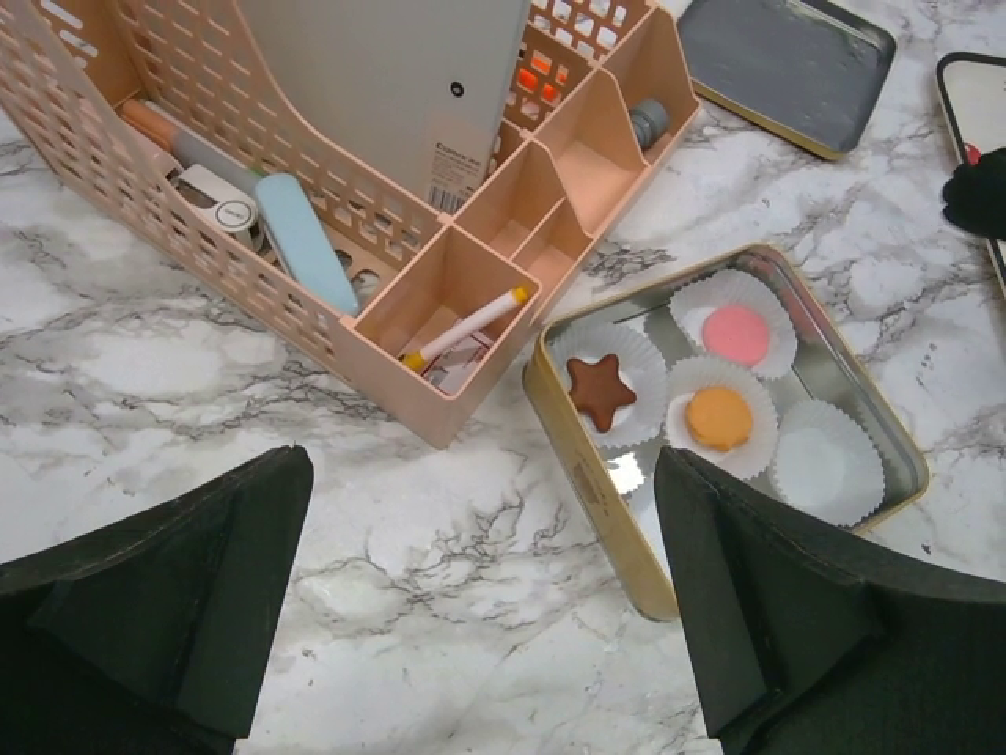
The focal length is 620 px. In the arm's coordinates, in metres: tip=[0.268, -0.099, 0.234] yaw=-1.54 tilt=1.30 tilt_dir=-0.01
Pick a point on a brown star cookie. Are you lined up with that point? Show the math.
Brown star cookie: at (599, 392)
Spot straight below the gripper: (440, 578)
Gap right in the image ≈ 0.094 m
Gap up in the image ≈ 0.111 m
Image right, in the arm's axes = (cos(yaw), sin(yaw)) = (cos(-1.54), sin(-1.54)) = (0.031, -1.000)
Image up, in the arm's axes = (-sin(yaw), cos(yaw)) = (1.000, 0.031)
Move = gap right × image right + gap up × image up = 0.094 × (0.031, -1.000) + 0.111 × (1.000, 0.031) = (0.114, -0.091) m
Target = tip + move = (0.268, -0.099) + (0.114, -0.091) = (0.382, -0.190) m
Length of the move = √(0.114² + (-0.091)²) = 0.146 m
Lined up (within 0.02 m)? 0.146 ≥ 0.02, so no
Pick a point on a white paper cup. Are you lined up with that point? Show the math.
White paper cup: at (697, 373)
Spot straight below the gripper: (440, 578)
Gap right in the image ≈ 0.157 m
Gap up in the image ≈ 0.124 m
Image right, in the arm's axes = (cos(yaw), sin(yaw)) = (cos(-1.54), sin(-1.54)) = (0.031, -1.000)
Image up, in the arm's axes = (-sin(yaw), cos(yaw)) = (1.000, 0.031)
Move = gap right × image right + gap up × image up = 0.157 × (0.031, -1.000) + 0.124 × (1.000, 0.031) = (0.129, -0.153) m
Target = tip + move = (0.268, -0.099) + (0.129, -0.153) = (0.397, -0.252) m
Length of the move = √(0.129² + (-0.153)²) = 0.200 m
Lined up (within 0.02 m)? 0.200 ≥ 0.02, so no
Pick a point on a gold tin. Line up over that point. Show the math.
Gold tin: at (826, 370)
Spot straight below the gripper: (440, 578)
Gap right in the image ≈ 0.239 m
Gap up in the image ≈ 0.126 m
Image right, in the arm's axes = (cos(yaw), sin(yaw)) = (cos(-1.54), sin(-1.54)) = (0.031, -1.000)
Image up, in the arm's axes = (-sin(yaw), cos(yaw)) = (1.000, 0.031)
Move = gap right × image right + gap up × image up = 0.239 × (0.031, -1.000) + 0.126 × (1.000, 0.031) = (0.133, -0.235) m
Target = tip + move = (0.268, -0.099) + (0.133, -0.235) = (0.401, -0.334) m
Length of the move = √(0.133² + (-0.235)²) = 0.270 m
Already lined up (within 0.02 m)? 0.270 ≥ 0.02, so no
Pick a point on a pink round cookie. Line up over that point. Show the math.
Pink round cookie: at (734, 331)
Spot straight below the gripper: (440, 578)
Gap right in the image ≈ 0.194 m
Gap up in the image ≈ 0.163 m
Image right, in the arm's axes = (cos(yaw), sin(yaw)) = (cos(-1.54), sin(-1.54)) = (0.031, -1.000)
Image up, in the arm's axes = (-sin(yaw), cos(yaw)) = (1.000, 0.031)
Move = gap right × image right + gap up × image up = 0.194 × (0.031, -1.000) + 0.163 × (1.000, 0.031) = (0.169, -0.189) m
Target = tip + move = (0.268, -0.099) + (0.169, -0.189) = (0.437, -0.288) m
Length of the move = √(0.169² + (-0.189)²) = 0.254 m
Already lined up (within 0.02 m)? 0.254 ≥ 0.02, so no
